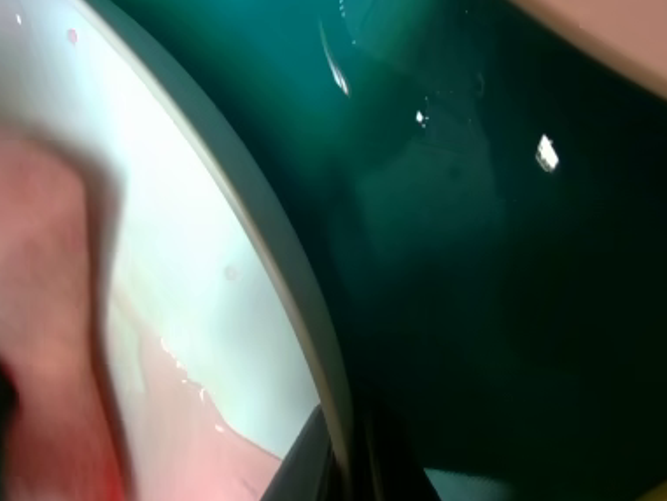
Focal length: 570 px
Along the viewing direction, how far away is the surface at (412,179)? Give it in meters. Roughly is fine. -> 0.08 meters, roughly.
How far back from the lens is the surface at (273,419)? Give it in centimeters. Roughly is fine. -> Depth: 11 centimeters.
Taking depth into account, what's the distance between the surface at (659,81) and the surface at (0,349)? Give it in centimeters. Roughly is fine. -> That's roughly 14 centimeters.
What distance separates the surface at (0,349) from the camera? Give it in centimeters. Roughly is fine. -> About 13 centimeters from the camera.
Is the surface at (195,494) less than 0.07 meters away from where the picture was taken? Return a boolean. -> false
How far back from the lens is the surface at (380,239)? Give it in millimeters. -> 88 millimeters or so.
